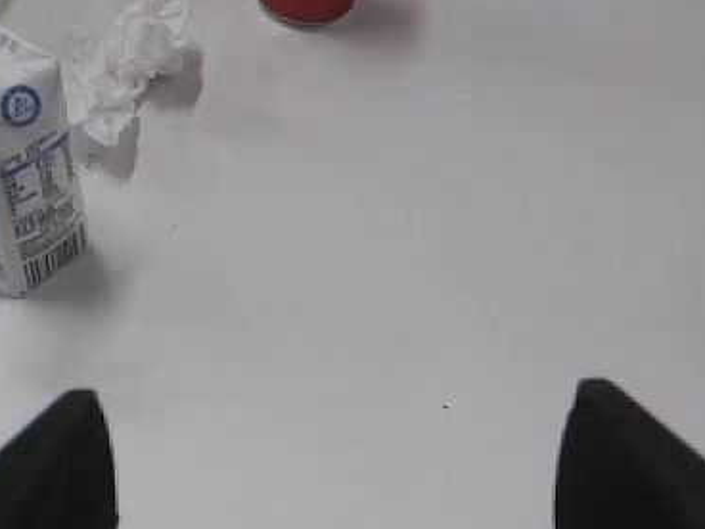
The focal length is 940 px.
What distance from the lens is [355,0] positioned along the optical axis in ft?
1.654

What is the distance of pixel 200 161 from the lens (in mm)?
421

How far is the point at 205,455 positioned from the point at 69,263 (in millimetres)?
101

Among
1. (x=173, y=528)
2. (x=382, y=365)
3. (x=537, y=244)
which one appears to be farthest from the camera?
(x=537, y=244)

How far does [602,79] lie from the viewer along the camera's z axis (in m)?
0.489

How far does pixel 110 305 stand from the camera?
37.0 centimetres

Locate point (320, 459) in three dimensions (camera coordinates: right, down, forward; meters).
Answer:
(-0.011, 0.071, 0.341)

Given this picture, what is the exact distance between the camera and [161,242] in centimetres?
39.1

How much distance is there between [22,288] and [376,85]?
0.198 m

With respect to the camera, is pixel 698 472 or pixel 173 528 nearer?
pixel 698 472

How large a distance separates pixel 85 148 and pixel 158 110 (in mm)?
40

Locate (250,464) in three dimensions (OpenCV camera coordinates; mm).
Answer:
(-37, 72, 336)

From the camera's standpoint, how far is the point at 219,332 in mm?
368

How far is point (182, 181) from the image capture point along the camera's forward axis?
16.26 inches

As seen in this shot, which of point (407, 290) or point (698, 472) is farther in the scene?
point (407, 290)

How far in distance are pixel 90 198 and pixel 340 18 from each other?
6.78 inches

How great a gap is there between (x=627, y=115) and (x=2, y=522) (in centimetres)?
43.5

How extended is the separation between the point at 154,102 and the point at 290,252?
10.6 centimetres

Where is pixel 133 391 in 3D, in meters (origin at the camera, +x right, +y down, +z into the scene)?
(-0.081, 0.047, 0.348)

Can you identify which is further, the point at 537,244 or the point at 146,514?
the point at 537,244

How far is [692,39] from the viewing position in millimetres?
518

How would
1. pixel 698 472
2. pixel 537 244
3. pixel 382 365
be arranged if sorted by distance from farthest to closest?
pixel 537 244
pixel 382 365
pixel 698 472

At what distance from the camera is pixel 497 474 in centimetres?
34.5
